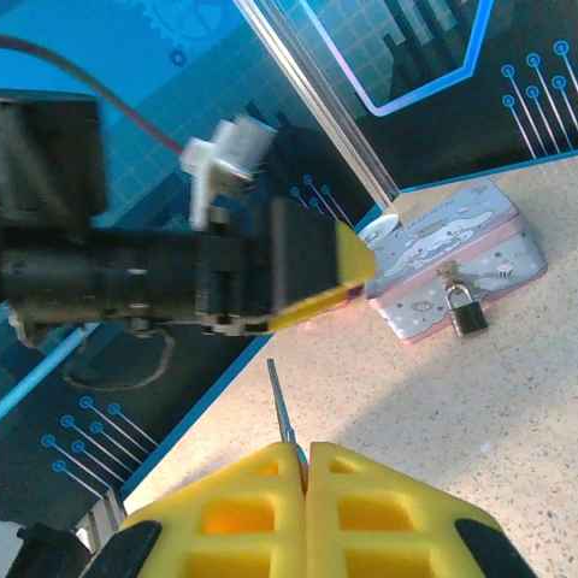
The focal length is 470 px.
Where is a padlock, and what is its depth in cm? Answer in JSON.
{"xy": [467, 318], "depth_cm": 46.9}
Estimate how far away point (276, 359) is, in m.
0.71
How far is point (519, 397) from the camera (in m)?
0.38
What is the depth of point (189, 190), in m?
0.79
